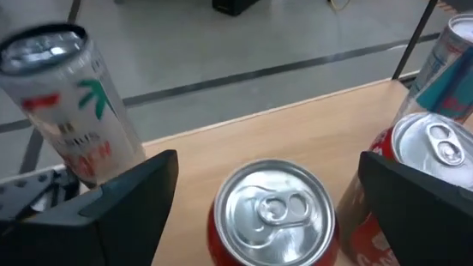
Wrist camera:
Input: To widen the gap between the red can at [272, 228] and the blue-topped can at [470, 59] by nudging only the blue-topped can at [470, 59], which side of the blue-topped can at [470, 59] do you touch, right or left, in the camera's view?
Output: left
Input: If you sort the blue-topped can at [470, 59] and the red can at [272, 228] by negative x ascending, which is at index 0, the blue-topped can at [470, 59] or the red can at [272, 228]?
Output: the blue-topped can
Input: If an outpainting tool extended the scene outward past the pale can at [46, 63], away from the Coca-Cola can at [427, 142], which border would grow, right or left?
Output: left
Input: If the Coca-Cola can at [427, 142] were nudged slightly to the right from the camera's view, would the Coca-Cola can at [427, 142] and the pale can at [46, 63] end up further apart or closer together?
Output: further apart
